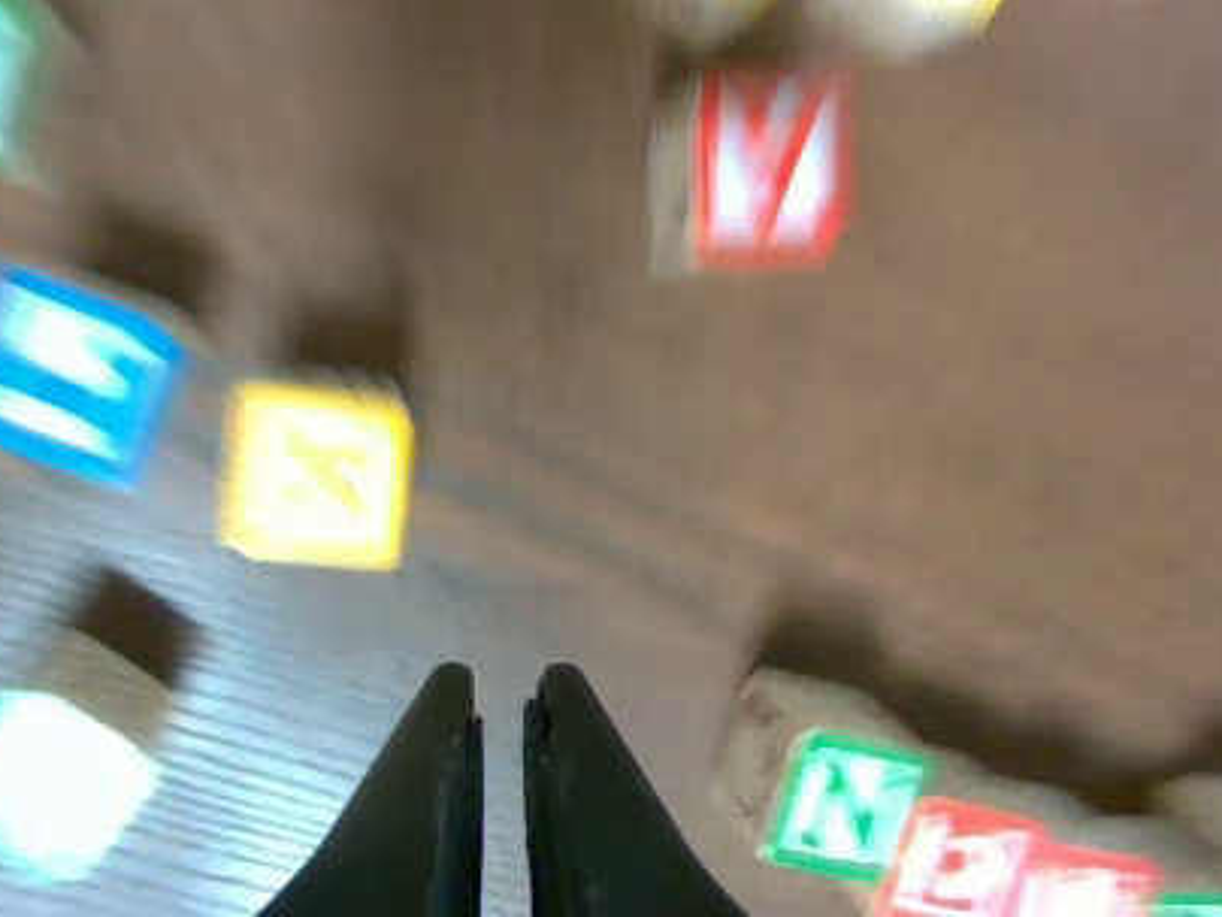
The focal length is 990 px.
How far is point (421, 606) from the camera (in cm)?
21.8
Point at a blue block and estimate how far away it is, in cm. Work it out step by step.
Position in the image: (68, 367)
Edge pixels: (31, 457), (93, 293)
Apparent size = sqrt((93 - 31)**2 + (457 - 293)**2) = 175 px
Real size ~ 3.1 cm
Depth = focal length * real size / apparent size = 990 * 3.1 / 175 = 17.5 cm
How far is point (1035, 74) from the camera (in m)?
0.227
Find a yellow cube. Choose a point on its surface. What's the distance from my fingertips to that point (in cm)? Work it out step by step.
Where the fingertips would meet: at (484, 721), depth ~ 9.5 cm
Yellow cube: at (316, 437), depth ~ 18.1 cm
Forward = object depth - fingertip depth = 18.1 - 9.5 = 8.6 cm
Right of the fingertips ~ -3.2 cm
Down from the fingertips ~ -2.2 cm
Straight-line distance = sqrt(forward**2 + right**2 + down**2) = sqrt(8.6**2 + (-3.2)**2 + (-2.2)**2) = 9.4 cm
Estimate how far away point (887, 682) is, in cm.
23.6
